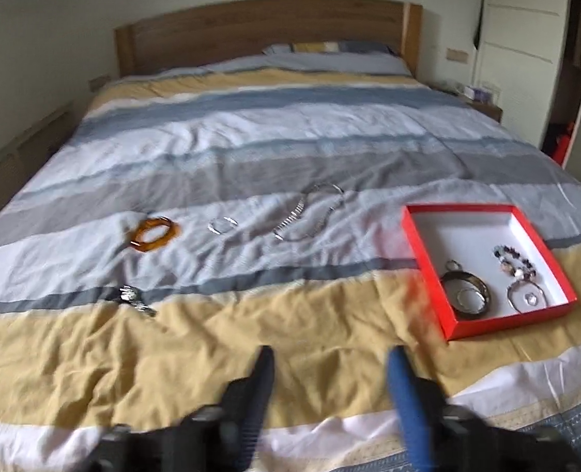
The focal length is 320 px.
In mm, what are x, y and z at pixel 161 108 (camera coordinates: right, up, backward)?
(-545, 535, -1170)

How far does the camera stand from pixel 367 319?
0.332 m

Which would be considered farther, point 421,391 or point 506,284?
point 506,284

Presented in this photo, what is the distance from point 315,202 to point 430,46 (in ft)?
6.253

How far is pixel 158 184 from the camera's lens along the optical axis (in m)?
0.607

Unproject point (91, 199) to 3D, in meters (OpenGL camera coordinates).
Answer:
(-0.436, 0.089, -0.591)

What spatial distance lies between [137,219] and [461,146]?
2.456 feet

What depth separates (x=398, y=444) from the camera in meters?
0.198

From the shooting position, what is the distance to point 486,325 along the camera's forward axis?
286 mm

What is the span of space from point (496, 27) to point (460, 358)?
2.203 m

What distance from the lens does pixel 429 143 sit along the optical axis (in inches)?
27.61

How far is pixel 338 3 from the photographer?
1494 mm

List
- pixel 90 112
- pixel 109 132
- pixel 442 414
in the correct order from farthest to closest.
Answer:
pixel 90 112, pixel 109 132, pixel 442 414

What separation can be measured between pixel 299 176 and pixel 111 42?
1882 millimetres

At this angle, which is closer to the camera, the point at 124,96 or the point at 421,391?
the point at 421,391

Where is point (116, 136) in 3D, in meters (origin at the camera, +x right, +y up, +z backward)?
(-0.615, 0.357, -0.957)

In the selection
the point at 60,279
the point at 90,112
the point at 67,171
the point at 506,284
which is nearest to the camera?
the point at 506,284

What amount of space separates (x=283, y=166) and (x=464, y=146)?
18.76 inches

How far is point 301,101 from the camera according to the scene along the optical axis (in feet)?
3.436

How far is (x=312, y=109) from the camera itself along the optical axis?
0.960m

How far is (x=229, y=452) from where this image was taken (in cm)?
6.3

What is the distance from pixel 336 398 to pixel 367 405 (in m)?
0.029

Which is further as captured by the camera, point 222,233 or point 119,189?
point 119,189
